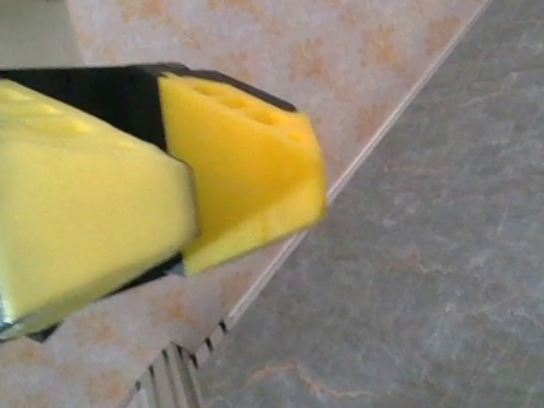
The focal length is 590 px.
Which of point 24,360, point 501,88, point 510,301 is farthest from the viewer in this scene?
point 24,360

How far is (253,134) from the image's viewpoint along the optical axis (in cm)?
14.4

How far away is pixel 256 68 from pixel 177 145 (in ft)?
1.815

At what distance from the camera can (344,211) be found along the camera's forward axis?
2.100 ft

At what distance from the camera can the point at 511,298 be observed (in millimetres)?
407

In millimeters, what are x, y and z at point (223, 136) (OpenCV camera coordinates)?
(-12, -17, 151)

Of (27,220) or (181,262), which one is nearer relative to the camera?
(27,220)

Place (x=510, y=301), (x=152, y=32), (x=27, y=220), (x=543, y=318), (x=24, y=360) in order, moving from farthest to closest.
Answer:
(x=24, y=360), (x=152, y=32), (x=510, y=301), (x=543, y=318), (x=27, y=220)

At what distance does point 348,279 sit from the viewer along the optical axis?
56.6 centimetres

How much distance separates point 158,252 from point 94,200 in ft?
0.046

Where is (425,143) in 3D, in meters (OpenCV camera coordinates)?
(0.156, -0.061, 0.594)

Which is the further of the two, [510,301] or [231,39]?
[231,39]

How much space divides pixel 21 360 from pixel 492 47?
2.149 feet

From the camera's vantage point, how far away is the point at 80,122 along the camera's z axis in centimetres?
11.5

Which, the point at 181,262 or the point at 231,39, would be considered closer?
the point at 181,262

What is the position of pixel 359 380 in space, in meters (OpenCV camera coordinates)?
(0.073, 0.147, 0.479)

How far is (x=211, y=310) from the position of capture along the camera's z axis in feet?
2.580

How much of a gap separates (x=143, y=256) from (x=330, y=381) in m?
0.431

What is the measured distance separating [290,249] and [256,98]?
1.777ft

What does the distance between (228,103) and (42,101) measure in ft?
0.164

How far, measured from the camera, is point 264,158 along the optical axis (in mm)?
143

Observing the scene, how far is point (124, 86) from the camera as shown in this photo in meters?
0.177

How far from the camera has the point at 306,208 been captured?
137 millimetres
